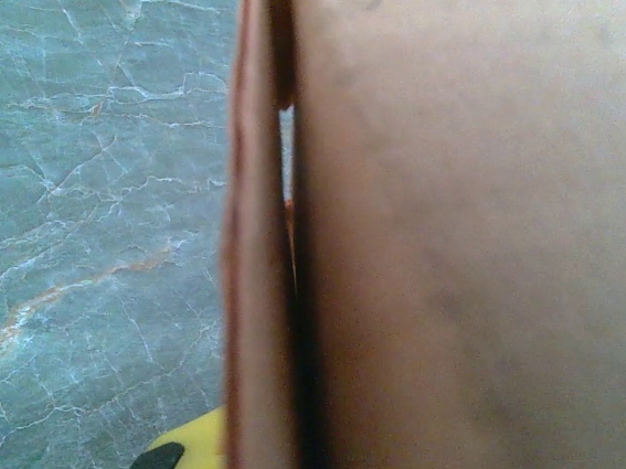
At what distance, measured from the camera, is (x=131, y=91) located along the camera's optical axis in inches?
9.75

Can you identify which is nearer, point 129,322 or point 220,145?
point 129,322

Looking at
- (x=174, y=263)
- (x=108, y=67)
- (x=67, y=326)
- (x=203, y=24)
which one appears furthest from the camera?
(x=203, y=24)

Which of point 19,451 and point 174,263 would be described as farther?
point 174,263

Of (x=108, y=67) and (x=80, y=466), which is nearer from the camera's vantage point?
(x=80, y=466)

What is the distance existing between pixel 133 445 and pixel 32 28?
0.216 metres

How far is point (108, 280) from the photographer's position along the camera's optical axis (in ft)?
0.664

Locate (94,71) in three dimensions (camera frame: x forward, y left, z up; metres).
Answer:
(0.239, 0.121, 0.091)

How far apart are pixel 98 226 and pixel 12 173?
4.3cm

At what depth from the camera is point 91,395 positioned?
182mm

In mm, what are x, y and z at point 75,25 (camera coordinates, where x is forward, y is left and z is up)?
(242, 134, 118)

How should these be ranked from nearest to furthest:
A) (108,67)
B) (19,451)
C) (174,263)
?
1. (19,451)
2. (174,263)
3. (108,67)

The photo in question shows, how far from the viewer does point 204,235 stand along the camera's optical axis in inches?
9.45

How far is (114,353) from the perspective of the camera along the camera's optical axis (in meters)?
0.192

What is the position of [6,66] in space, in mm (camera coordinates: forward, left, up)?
(212, 151, 83)

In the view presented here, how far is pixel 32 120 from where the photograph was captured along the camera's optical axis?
0.209 m

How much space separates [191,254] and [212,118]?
0.094 m

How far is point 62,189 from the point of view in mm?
206

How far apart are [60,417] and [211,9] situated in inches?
10.83

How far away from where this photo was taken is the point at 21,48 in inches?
8.65

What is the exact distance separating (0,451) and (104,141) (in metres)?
0.145

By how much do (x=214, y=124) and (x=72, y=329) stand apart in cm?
14.6

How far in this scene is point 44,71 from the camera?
0.222 meters
